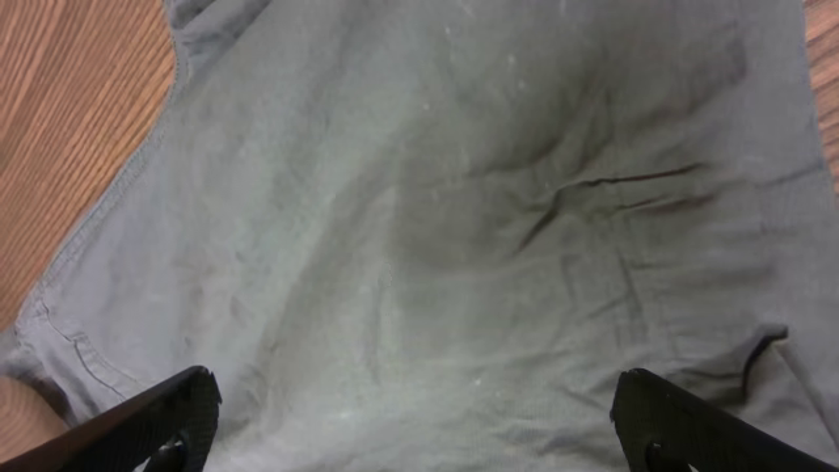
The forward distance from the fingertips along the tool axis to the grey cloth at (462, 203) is 5 inches.
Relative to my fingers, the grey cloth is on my right.
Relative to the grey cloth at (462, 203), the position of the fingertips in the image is lower.
